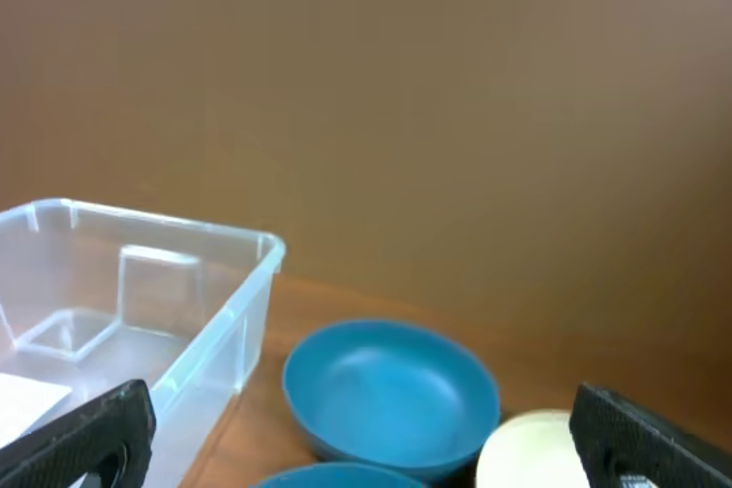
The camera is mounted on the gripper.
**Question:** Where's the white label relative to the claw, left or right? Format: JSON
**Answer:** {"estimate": "left"}

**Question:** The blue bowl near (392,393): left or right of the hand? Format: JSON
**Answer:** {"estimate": "right"}

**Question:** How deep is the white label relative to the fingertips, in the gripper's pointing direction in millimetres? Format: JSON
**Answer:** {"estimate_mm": 203}

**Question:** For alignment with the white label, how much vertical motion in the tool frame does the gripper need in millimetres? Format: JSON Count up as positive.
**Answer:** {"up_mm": -210}

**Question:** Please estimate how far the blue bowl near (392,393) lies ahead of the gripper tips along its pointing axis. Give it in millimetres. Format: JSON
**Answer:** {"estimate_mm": 281}

